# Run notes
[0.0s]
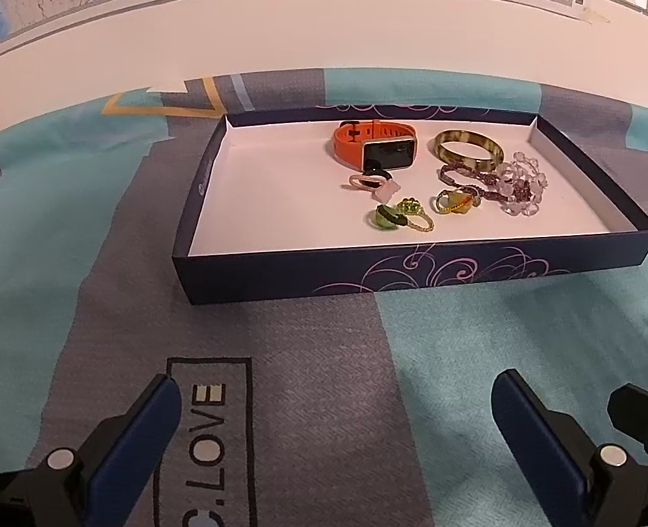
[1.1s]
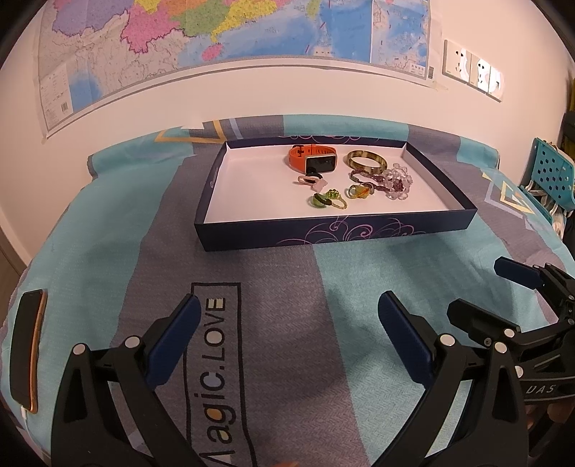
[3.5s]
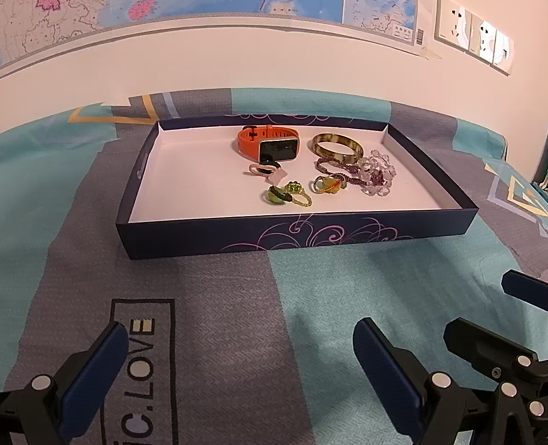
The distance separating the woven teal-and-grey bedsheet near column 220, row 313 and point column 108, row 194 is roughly 16.2 cm.
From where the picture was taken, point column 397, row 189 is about 27.2 cm away.
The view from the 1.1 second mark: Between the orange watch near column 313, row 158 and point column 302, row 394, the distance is 24.4 cm.
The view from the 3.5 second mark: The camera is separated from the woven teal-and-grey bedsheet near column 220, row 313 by 15.1 cm.
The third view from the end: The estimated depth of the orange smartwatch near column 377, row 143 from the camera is 26.7 cm.
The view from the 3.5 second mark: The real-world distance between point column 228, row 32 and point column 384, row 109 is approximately 26.4 cm.
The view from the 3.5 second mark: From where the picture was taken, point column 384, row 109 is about 40.5 cm away.
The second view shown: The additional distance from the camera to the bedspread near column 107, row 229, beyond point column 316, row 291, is 4.5 cm.
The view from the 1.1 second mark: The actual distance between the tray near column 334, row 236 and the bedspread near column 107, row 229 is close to 26.3 cm.
